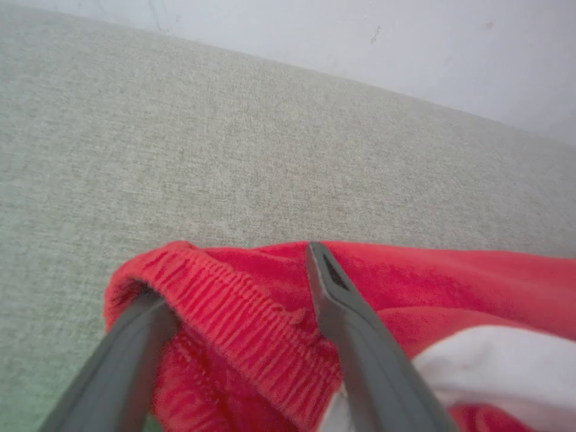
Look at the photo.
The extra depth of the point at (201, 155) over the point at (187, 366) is 5.6 centimeters.
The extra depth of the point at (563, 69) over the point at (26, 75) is 26.6 centimeters.
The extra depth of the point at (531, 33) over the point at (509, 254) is 21.4 centimeters.
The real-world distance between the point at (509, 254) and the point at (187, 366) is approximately 15.2 centimeters.
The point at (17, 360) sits 7.1 centimeters from the camera.
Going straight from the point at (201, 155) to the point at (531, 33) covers 44.8 centimeters.
